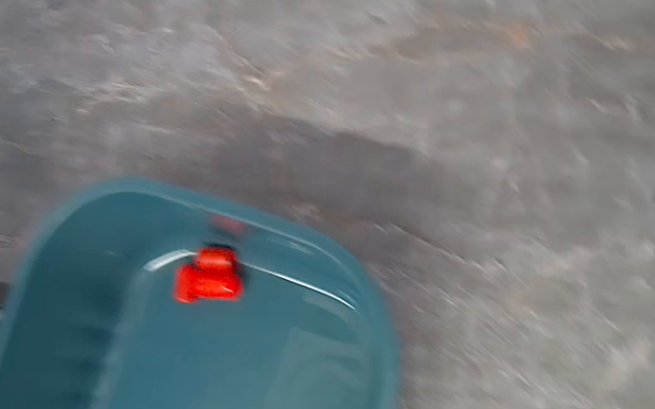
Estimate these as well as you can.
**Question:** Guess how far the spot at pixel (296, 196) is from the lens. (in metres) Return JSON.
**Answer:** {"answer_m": 0.286}

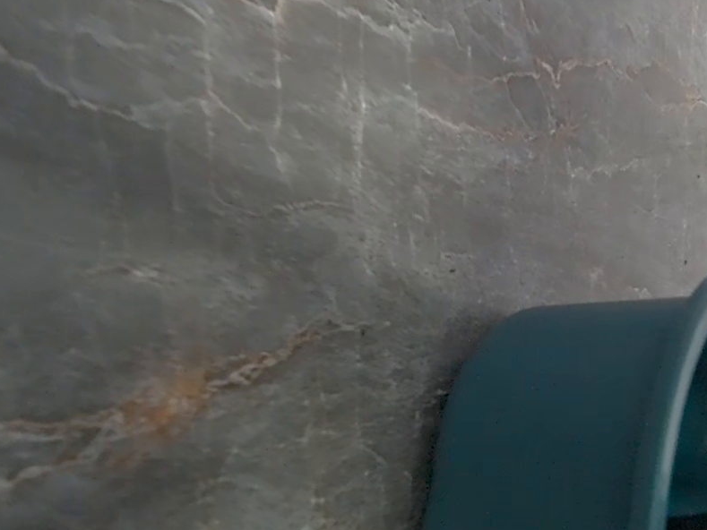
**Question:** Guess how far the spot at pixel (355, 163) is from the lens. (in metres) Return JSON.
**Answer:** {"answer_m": 0.137}

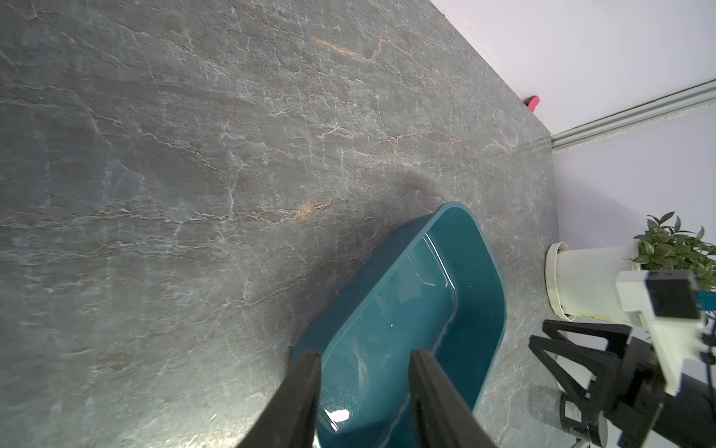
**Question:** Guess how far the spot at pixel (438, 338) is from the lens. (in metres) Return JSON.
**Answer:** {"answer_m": 0.307}

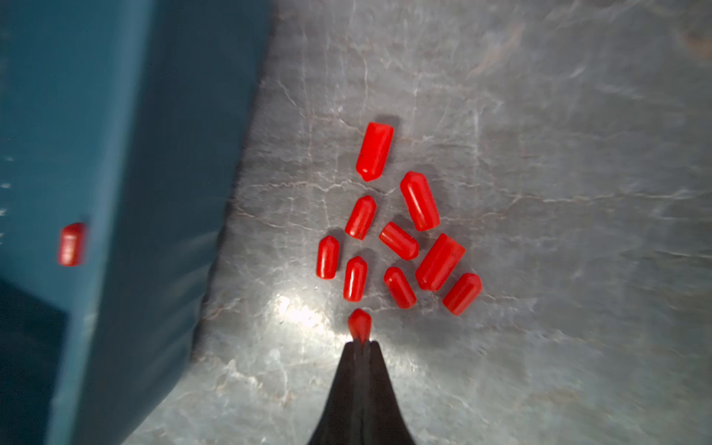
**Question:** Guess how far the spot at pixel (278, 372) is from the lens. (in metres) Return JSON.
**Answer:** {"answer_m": 0.129}

